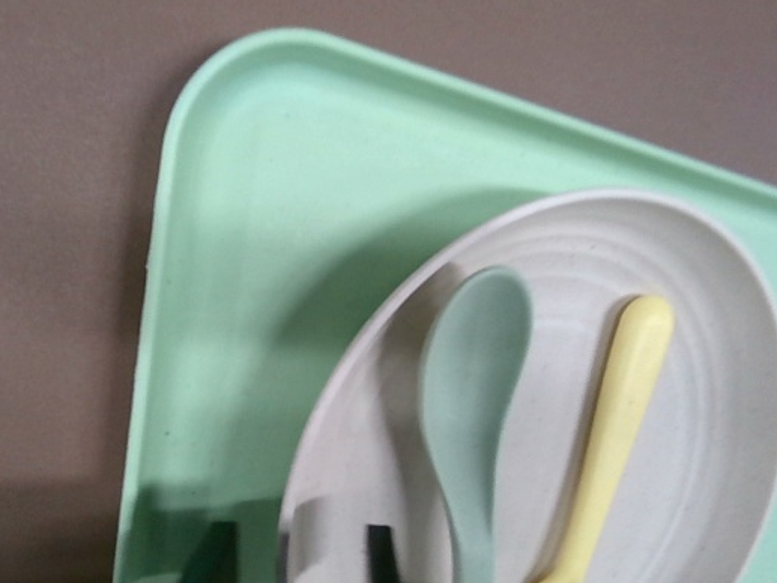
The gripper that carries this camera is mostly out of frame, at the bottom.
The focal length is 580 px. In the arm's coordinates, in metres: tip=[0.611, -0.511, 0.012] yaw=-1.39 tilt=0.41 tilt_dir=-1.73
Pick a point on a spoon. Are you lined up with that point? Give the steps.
Spoon: at (477, 341)
Spot straight below the gripper: (300, 579)
Offset right in the picture ≈ 0.051 m
Offset up in the picture ≈ 0.066 m
Picture right, in the arm's axes = (cos(yaw), sin(yaw)) = (cos(-1.39), sin(-1.39)) = (0.180, -0.984)
Picture up, in the arm's axes = (-sin(yaw), cos(yaw)) = (0.984, 0.180)
Move = offset right × picture right + offset up × picture up = 0.051 × (0.180, -0.984) + 0.066 × (0.984, 0.180) = (0.074, -0.038) m
Goal = tip + move = (0.611, -0.511) + (0.074, -0.038) = (0.685, -0.549) m
Length of the move = √(0.074² + (-0.038)²) = 0.083 m
Lined up (within 0.02 m)? 0.083 ≥ 0.02, so no
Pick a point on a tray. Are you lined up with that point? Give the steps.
Tray: at (326, 161)
Spot straight below the gripper: (300, 579)
Offset right in the picture ≈ 0.015 m
Offset up in the picture ≈ 0.114 m
Picture right, in the arm's axes = (cos(yaw), sin(yaw)) = (cos(-1.39), sin(-1.39)) = (0.180, -0.984)
Picture up, in the arm's axes = (-sin(yaw), cos(yaw)) = (0.984, 0.180)
Move = offset right × picture right + offset up × picture up = 0.015 × (0.180, -0.984) + 0.114 × (0.984, 0.180) = (0.115, 0.006) m
Goal = tip + move = (0.611, -0.511) + (0.115, 0.006) = (0.726, -0.505) m
Length of the move = √(0.115² + 0.006²) = 0.115 m
Lined up (within 0.02 m)? 0.115 ≥ 0.02, so no
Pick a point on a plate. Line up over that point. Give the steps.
Plate: at (591, 248)
Spot straight below the gripper: (300, 579)
Offset right in the picture ≈ 0.102 m
Offset up in the picture ≈ 0.089 m
Picture right, in the arm's axes = (cos(yaw), sin(yaw)) = (cos(-1.39), sin(-1.39)) = (0.180, -0.984)
Picture up, in the arm's axes = (-sin(yaw), cos(yaw)) = (0.984, 0.180)
Move = offset right × picture right + offset up × picture up = 0.102 × (0.180, -0.984) + 0.089 × (0.984, 0.180) = (0.106, -0.084) m
Goal = tip + move = (0.611, -0.511) + (0.106, -0.084) = (0.717, -0.595) m
Length of the move = √(0.106² + (-0.084)²) = 0.135 m
Lined up before the move (within 0.02 m)? 0.135 ≥ 0.02, so no
